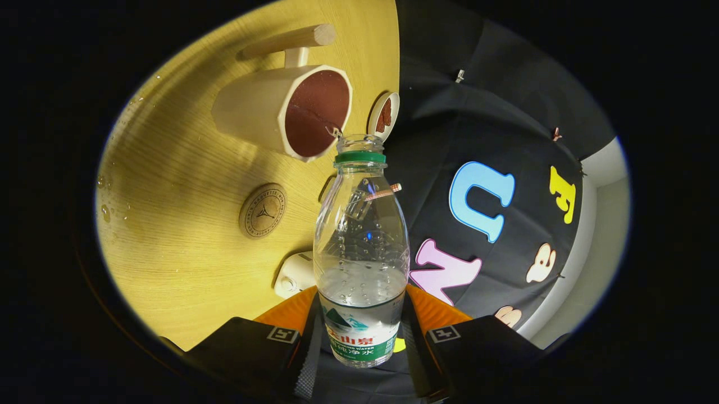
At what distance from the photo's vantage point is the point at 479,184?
0.62m

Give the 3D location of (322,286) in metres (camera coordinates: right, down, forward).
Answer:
(-0.025, 0.054, 0.102)

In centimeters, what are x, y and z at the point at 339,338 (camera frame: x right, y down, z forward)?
(-1.7, 10.6, 10.0)

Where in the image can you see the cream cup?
[281, 109]

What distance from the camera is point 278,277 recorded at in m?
0.33

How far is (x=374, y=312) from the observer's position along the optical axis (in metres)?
0.09

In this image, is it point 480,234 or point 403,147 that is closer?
point 480,234

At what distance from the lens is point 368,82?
1.274ft

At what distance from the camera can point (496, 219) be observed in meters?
0.59

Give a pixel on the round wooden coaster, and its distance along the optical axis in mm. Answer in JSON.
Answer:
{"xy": [263, 210], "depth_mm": 238}

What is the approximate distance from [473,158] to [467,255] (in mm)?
445

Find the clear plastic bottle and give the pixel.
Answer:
(362, 252)

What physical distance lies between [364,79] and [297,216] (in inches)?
16.63

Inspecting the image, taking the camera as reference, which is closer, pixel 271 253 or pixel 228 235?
pixel 228 235

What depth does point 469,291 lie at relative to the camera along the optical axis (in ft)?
1.90

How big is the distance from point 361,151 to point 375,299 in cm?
9.8

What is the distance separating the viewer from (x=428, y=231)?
626mm

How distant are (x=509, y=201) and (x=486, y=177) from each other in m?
0.16

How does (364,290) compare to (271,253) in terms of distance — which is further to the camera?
(271,253)

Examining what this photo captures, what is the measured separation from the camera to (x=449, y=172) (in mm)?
647
